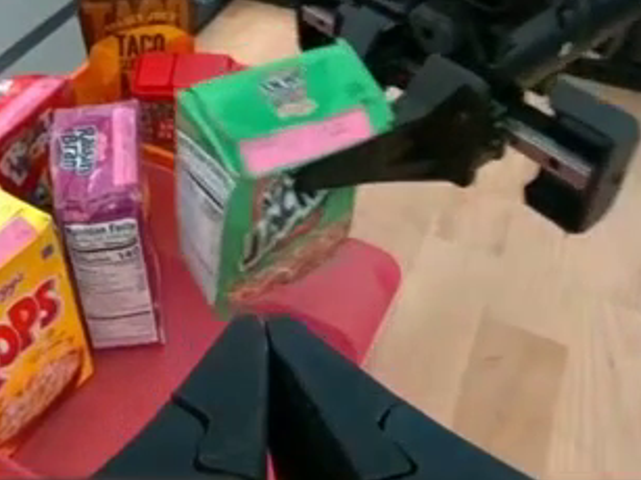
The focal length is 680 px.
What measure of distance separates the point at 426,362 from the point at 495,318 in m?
0.055

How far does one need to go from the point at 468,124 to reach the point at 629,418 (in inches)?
7.89

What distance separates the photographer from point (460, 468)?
6.3 centimetres

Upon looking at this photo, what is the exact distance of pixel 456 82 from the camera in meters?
0.275

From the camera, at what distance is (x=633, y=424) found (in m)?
0.387

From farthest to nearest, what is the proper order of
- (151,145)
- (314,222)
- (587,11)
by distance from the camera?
(151,145)
(587,11)
(314,222)

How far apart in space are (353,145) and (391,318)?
0.168 metres

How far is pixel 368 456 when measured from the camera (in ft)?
0.215

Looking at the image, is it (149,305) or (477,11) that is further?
(149,305)

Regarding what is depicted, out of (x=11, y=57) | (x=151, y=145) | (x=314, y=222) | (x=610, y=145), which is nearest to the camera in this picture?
(x=610, y=145)

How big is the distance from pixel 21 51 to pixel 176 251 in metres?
1.868

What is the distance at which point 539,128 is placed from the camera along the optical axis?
0.944 ft

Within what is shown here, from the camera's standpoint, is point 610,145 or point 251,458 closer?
point 251,458

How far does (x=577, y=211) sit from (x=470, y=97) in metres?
0.062

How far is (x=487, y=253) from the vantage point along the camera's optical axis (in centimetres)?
45.8

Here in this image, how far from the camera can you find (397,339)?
1.330 feet

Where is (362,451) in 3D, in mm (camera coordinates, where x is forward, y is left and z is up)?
(66, -4, -20)

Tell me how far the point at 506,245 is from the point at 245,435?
0.417m

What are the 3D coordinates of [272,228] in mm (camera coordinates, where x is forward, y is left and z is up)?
(272, 20, 5)

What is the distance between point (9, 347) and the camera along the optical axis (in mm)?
283

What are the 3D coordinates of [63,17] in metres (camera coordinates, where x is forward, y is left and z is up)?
(2.137, 0.860, 0.749)

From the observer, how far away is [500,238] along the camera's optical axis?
469mm

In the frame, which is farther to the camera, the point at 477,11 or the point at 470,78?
the point at 477,11
